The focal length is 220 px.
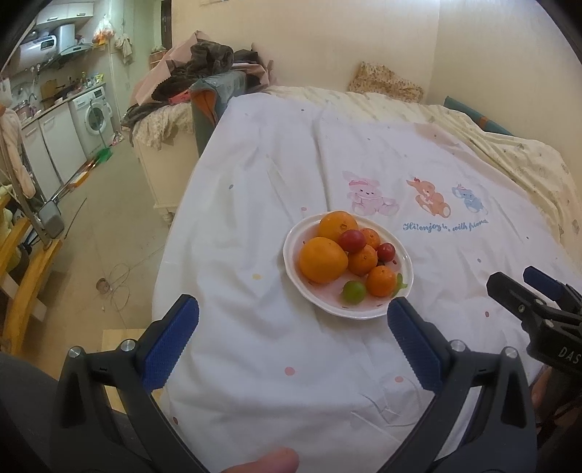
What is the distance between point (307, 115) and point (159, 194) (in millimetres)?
726

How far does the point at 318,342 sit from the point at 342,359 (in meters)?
0.034

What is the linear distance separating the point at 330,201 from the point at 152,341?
0.396 meters

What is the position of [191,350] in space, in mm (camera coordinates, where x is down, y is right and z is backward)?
(130, -112, -207)

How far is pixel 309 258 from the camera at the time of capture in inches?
11.18

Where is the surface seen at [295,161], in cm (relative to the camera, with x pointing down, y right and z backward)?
(-16.9, 0.7, -51.0)

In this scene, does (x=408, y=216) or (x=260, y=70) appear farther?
(x=260, y=70)

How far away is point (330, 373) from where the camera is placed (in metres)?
0.209

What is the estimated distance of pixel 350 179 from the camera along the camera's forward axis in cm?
49.5

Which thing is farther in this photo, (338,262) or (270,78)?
(270,78)

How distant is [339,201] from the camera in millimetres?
433

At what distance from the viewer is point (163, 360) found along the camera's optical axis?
0.066 m

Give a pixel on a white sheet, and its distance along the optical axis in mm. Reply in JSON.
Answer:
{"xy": [276, 364], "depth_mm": 212}

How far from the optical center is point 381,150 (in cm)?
60.9

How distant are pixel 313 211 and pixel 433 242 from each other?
0.795ft

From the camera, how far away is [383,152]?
1.989ft

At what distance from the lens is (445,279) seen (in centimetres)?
30.8

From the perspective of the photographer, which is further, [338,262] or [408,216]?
[408,216]
